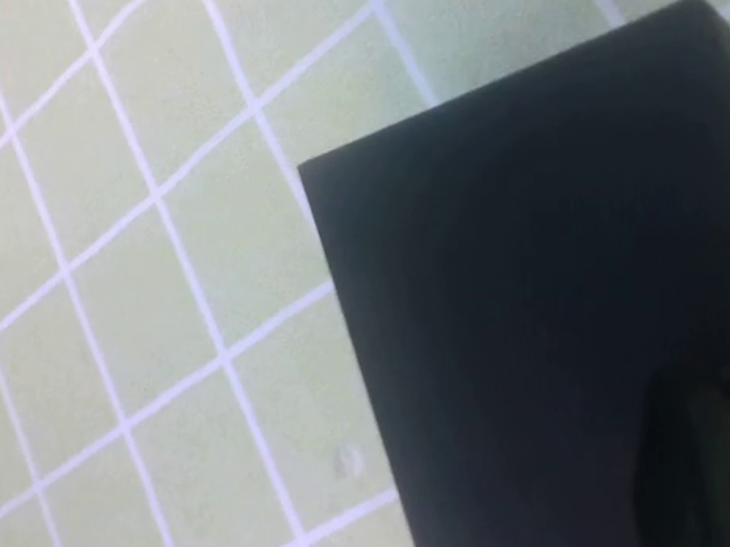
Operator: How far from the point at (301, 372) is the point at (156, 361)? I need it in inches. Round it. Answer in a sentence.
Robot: Measured point to point, the point at (156, 361) and the point at (301, 372) are 2 in apart.
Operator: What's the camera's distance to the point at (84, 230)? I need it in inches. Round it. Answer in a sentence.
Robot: The point at (84, 230) has a depth from the camera of 10 in.
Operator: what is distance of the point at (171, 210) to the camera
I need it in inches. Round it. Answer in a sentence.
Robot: Measured from the camera, the point at (171, 210) is 10 in away.
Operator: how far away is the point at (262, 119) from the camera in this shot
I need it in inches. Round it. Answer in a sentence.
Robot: Measured from the camera, the point at (262, 119) is 9 in away.
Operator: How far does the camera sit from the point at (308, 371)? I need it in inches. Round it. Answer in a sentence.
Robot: The distance from the camera to the point at (308, 371) is 9 in.
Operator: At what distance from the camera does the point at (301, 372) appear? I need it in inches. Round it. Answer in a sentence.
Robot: Measured from the camera, the point at (301, 372) is 9 in away.
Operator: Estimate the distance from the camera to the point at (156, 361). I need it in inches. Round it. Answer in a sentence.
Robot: The point at (156, 361) lies at roughly 10 in from the camera.
